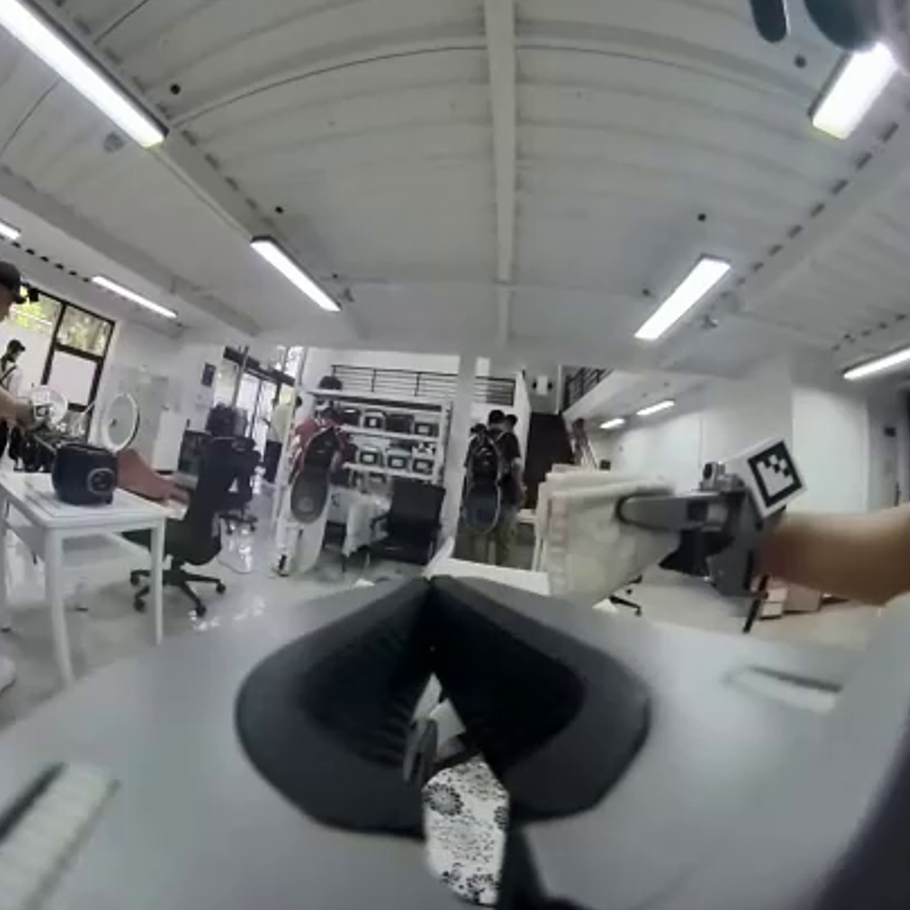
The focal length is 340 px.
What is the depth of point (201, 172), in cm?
169.0
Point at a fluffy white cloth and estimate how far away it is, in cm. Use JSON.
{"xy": [589, 552], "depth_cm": 30.0}
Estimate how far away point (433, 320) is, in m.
4.069
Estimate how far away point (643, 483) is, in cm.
30.8
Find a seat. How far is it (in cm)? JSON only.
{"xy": [408, 525], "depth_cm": 289.1}
